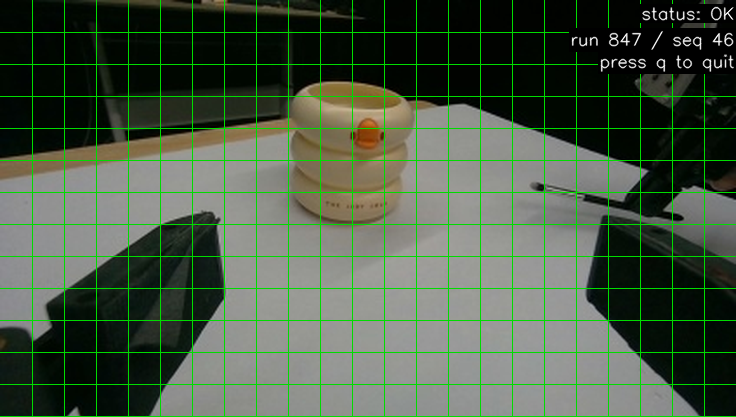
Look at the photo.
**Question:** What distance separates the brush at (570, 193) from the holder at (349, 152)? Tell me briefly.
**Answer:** Around 235 mm.

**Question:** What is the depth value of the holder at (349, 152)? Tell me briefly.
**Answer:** The camera is 289 mm from the holder at (349, 152).

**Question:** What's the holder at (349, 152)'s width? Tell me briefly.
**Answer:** Just about 96 mm.

